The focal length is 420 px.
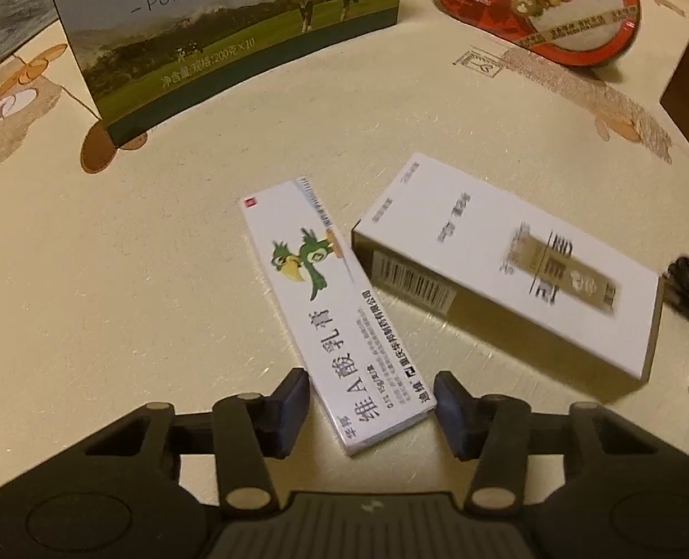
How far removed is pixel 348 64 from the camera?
0.302 m

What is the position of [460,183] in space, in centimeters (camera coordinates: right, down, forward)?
(5.4, -4.5, 18.7)

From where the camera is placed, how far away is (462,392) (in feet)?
0.409

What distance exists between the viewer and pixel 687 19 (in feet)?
1.526

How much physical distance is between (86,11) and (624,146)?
0.384 metres

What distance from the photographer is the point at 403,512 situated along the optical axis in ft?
0.191

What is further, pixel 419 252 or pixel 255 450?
pixel 419 252

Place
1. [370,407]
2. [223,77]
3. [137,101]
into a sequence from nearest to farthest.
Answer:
1. [370,407]
2. [137,101]
3. [223,77]

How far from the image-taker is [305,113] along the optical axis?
0.888ft

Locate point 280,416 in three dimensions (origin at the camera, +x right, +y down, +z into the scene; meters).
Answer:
(-0.018, 0.038, 0.111)

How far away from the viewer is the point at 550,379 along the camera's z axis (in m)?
0.177

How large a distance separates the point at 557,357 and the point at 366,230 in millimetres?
100

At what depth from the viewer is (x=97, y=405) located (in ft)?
0.569

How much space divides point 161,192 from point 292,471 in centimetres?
17.9

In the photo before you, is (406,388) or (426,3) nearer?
(406,388)

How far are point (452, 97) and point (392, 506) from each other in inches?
11.32

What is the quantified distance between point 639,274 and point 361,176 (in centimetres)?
16.1

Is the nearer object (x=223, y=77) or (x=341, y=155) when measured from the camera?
(x=341, y=155)

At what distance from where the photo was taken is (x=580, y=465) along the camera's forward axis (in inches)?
2.58

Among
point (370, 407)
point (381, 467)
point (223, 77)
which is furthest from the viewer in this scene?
point (223, 77)

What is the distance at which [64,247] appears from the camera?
22.0 cm

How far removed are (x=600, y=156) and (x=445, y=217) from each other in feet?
0.561

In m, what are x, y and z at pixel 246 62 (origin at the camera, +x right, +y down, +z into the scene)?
(-0.076, -0.163, 0.281)
